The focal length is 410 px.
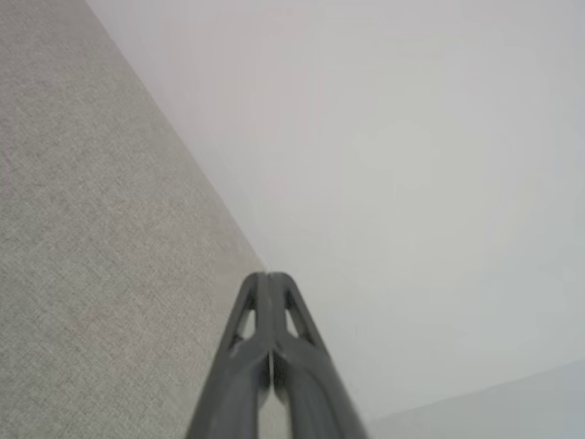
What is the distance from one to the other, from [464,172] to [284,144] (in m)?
0.27

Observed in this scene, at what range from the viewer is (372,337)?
2.583 feet

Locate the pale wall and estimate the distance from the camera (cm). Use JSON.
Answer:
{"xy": [487, 142], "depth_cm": 59.1}

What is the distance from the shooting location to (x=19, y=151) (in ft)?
0.70

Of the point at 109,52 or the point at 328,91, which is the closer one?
the point at 109,52

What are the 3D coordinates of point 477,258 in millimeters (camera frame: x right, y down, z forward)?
(307, 65, 696)

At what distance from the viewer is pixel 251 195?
659mm

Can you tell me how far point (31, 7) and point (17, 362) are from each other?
264mm

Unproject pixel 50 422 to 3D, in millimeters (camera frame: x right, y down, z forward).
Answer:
(-106, 89, 171)

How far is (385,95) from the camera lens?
1.889ft

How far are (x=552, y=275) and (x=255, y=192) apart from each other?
510 mm

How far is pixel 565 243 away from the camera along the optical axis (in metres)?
0.64

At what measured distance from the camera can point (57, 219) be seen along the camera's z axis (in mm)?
218

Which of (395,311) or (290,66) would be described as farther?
(395,311)

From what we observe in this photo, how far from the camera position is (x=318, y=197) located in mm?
656

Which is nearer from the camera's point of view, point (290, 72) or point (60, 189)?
point (60, 189)

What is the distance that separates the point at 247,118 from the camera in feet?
1.98

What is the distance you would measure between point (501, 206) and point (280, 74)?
0.39 meters
